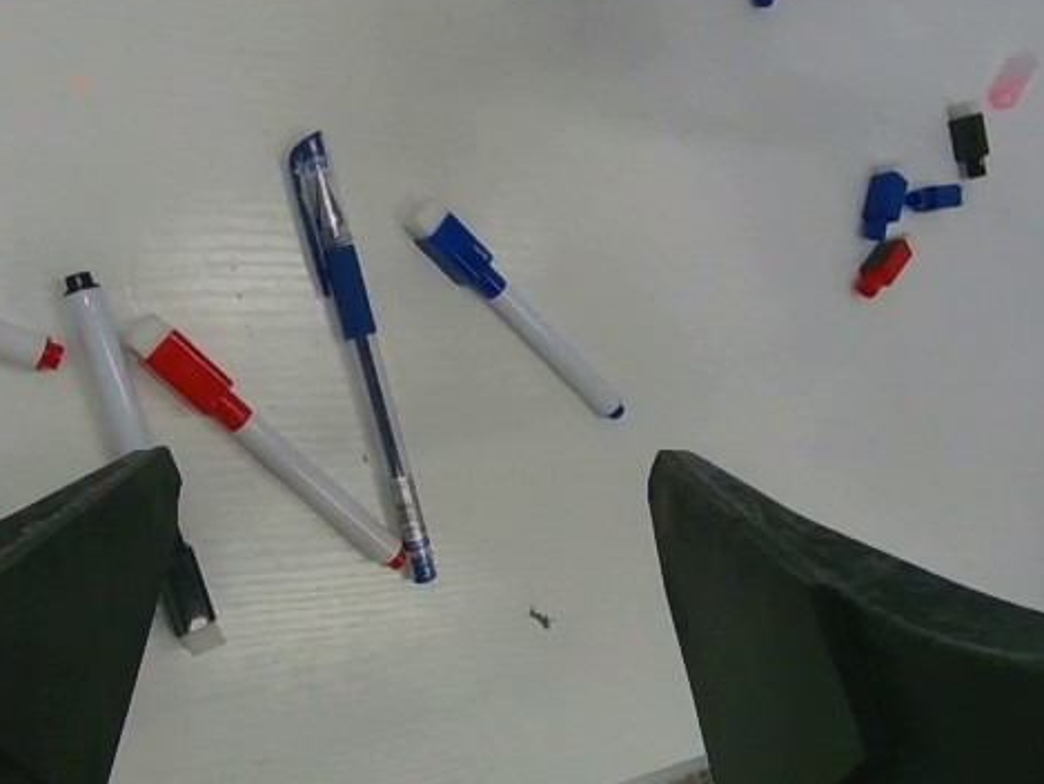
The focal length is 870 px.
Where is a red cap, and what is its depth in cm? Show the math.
Pixel: (176, 359)
Endpoints: (158, 345), (244, 423)
Size in pixels = sqrt((244 - 158)^2 + (423 - 345)^2) = 116 px
Actual size ≈ 3.3 cm
Distance = focal length * actual size / size in pixels = 870 * 3.3 / 116 = 24.8 cm
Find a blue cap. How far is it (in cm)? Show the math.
Pixel: (437, 232)
Endpoints: (416, 211), (498, 292)
Size in pixels = sqrt((498 - 416)^2 + (292 - 211)^2) = 115 px
Actual size ≈ 4.0 cm
Distance = focal length * actual size / size in pixels = 870 * 4.0 / 115 = 30.3 cm
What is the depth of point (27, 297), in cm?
23.4
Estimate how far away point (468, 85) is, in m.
0.307
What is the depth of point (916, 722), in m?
0.068
